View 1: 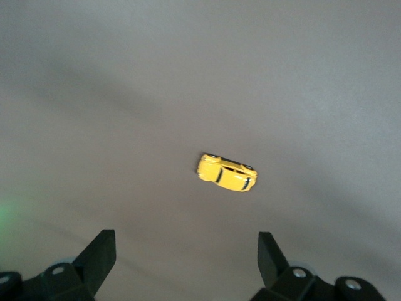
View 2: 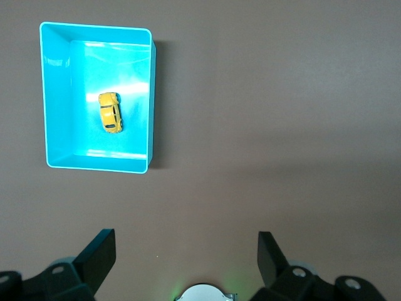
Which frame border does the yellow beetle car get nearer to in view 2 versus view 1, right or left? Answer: Left.
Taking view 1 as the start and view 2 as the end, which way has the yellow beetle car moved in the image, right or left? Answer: Left.
